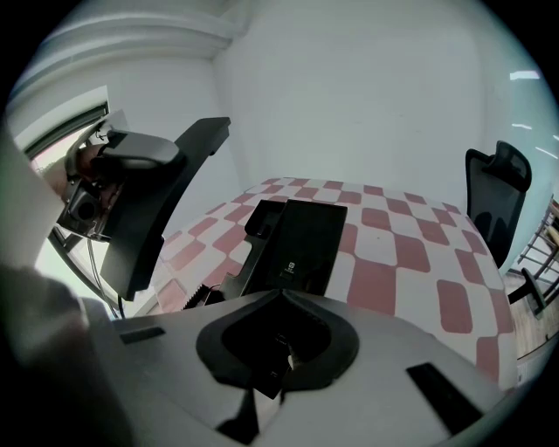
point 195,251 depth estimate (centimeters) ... 26.1
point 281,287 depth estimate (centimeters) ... 12.0
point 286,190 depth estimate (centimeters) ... 46.0
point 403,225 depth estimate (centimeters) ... 22.7
